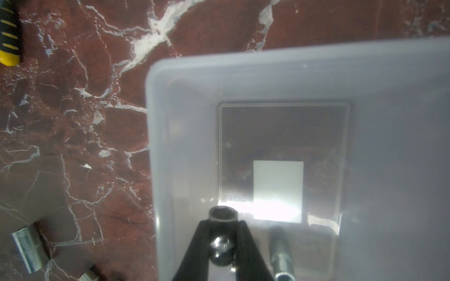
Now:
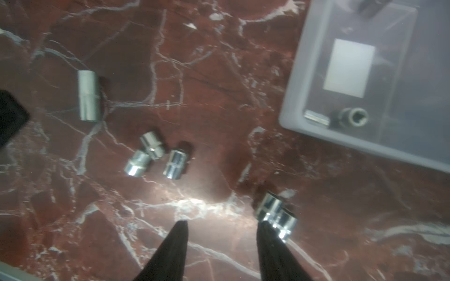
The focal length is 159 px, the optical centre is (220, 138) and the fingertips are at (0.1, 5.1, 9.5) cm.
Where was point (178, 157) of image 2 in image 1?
out of view
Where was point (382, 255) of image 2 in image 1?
out of view
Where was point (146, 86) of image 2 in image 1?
[71, 226]
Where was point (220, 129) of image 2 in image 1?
[141, 259]
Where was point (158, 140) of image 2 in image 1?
[93, 278]
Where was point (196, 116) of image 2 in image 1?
[119, 249]
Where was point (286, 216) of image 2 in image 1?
out of view
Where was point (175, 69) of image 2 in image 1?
[88, 209]
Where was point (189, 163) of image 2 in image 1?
out of view
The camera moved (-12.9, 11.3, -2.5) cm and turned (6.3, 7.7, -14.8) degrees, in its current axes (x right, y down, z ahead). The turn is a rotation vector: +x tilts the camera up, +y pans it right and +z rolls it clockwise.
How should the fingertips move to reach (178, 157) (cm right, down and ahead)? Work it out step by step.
Match in image 1: out of view, so can't triangulate
Depth by eye: about 15.0 cm
Right of the camera = (x - centre x) * depth / focal length = (178 - 220) * 15.0 / 159 = -4.0 cm
Down from the camera = (y - centre y) * depth / focal length = (157 - 138) * 15.0 / 159 = 1.8 cm
Offset = (right, down, depth) - fingertips = (-4.0, 1.8, 15.0) - (0.1, 5.1, 9.5) = (-4.1, -3.3, 5.5) cm
If I closed now, would that point be between the fingertips? no
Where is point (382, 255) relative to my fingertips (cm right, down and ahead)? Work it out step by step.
Match in image 1: out of view, so can't triangulate
Depth by eye: about 14.7 cm
Right of the camera: about 15.0 cm
Down from the camera: about 10.1 cm
Offset = (right, down, depth) - fingertips = (15.0, 10.1, 14.7) - (0.1, 5.1, 9.5) = (14.9, 5.0, 5.2) cm
If I closed now, would that point be between the fingertips? no
